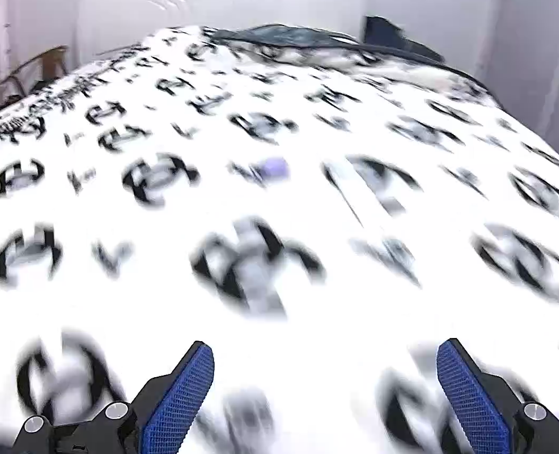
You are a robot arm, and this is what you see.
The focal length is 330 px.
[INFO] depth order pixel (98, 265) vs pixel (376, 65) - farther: pixel (376, 65)
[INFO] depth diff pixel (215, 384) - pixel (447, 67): -53.1 cm
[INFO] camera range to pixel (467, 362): 8.2 cm
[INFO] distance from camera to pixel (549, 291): 21.9 cm
